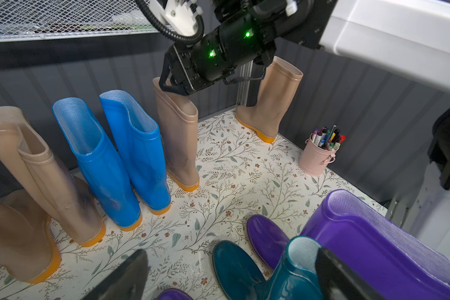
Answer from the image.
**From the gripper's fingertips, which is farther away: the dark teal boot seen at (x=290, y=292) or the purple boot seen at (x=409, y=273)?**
the purple boot

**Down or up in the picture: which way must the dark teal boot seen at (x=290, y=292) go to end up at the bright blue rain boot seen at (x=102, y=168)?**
up

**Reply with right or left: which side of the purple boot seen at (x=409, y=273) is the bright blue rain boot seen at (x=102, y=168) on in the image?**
left

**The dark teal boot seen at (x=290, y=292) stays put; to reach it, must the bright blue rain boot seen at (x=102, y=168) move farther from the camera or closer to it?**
closer

